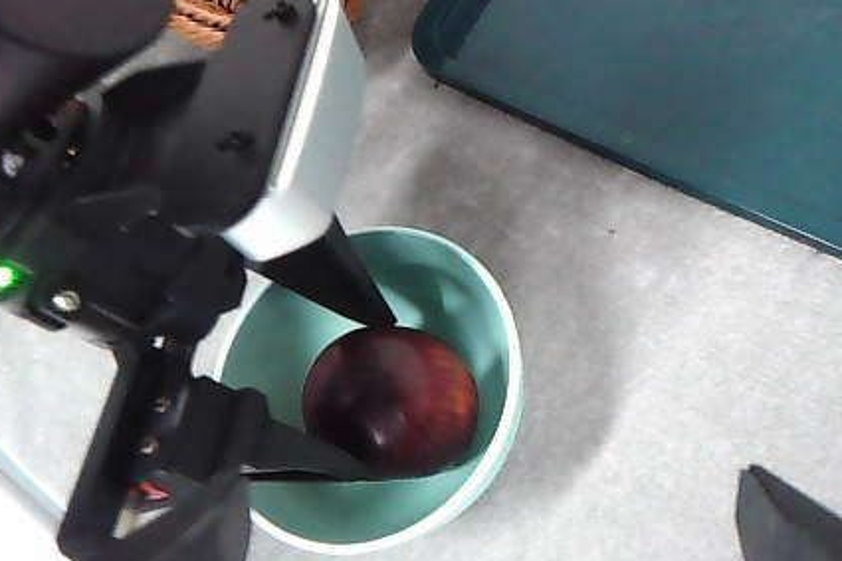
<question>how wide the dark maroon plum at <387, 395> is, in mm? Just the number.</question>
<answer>63</answer>
